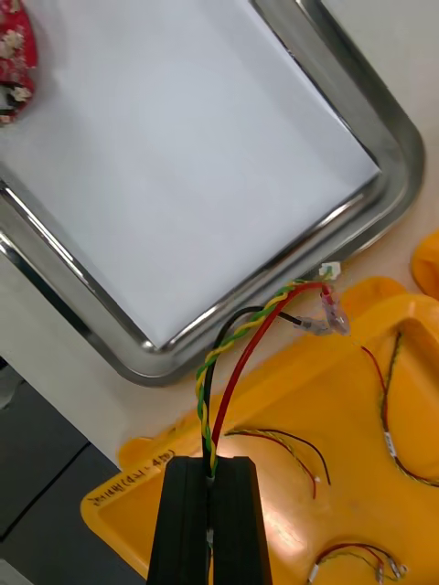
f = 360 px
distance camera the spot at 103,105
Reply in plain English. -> The depth is 250 millimetres.
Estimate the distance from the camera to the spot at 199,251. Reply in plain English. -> Estimated at 272 millimetres.
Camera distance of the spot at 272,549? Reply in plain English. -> Estimated at 352 millimetres.
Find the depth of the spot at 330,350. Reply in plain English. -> I'd estimate 214 millimetres.
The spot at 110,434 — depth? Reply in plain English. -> Depth: 345 millimetres.
